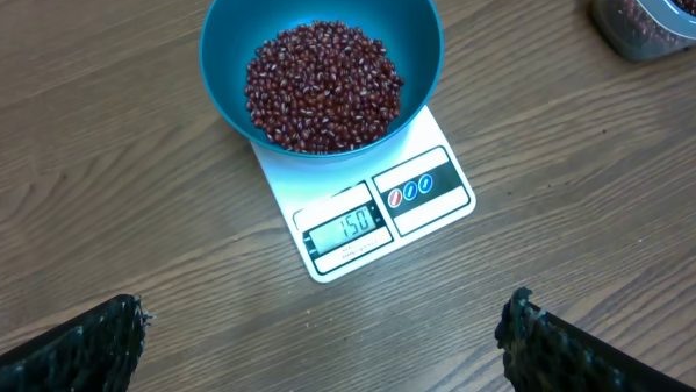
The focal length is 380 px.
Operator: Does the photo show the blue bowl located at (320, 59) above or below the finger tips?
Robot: In the photo, the blue bowl located at (320, 59) is above the finger tips.
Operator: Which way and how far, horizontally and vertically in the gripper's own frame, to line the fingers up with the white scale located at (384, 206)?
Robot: Shift 4.8 cm to the right and 8.3 cm down.
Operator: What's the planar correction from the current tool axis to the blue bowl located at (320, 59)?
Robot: Aligning the claw with the blue bowl located at (320, 59) in gripper coordinates takes 0.5 cm to the left and 2.7 cm up.
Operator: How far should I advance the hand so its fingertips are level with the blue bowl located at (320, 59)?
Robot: 25.3 cm along the approach axis.
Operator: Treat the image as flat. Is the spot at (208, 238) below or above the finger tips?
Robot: The spot at (208, 238) appears above the finger tips in the image.
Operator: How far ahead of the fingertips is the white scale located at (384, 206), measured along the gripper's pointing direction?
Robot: Around 20.3 cm forward.
